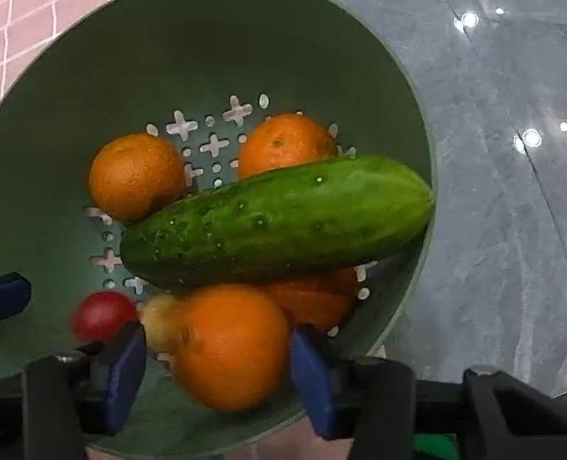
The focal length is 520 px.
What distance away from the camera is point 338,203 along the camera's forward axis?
15.3 cm

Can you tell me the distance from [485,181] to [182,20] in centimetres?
52.0

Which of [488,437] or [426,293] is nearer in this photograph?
[488,437]

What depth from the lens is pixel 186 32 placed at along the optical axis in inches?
9.26

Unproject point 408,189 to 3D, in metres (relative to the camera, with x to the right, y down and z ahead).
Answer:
(0.036, -0.011, 0.151)

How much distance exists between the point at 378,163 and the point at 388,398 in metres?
0.084

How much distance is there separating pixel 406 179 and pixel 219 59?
13.7cm

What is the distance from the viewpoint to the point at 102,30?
0.738 ft

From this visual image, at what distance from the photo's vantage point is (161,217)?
0.209 metres

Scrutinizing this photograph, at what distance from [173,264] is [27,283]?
6.2 centimetres

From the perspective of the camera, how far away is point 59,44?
0.219 m

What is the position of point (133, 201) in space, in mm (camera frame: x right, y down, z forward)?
(-69, -13, 239)

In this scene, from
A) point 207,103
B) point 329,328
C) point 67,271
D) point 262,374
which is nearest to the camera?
point 262,374

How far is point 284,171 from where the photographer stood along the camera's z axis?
0.559 ft

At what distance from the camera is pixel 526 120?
65.5 centimetres

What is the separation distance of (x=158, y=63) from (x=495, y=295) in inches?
19.98

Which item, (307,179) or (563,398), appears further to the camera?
(563,398)

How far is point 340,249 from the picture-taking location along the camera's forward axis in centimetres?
15.8

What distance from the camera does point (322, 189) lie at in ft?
0.512

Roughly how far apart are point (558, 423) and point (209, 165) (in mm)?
224

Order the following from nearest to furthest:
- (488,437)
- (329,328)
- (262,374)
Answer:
(488,437) < (262,374) < (329,328)

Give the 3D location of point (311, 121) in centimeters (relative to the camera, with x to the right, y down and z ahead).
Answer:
(1.3, -4.8, 23.3)

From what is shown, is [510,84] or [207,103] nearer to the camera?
[207,103]
